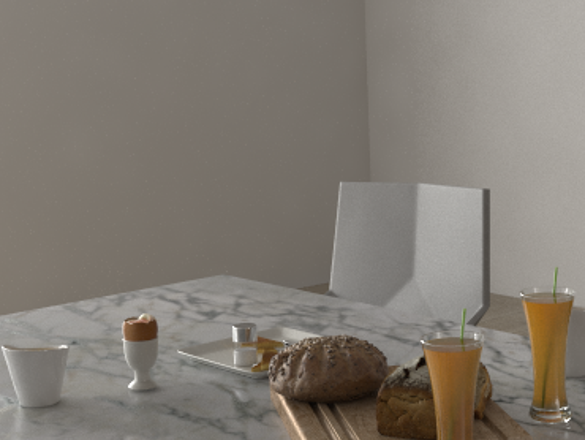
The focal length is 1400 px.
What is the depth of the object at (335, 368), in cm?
183.5
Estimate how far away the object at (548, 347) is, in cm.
177.2
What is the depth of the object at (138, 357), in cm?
199.0
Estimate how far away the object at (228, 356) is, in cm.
214.6
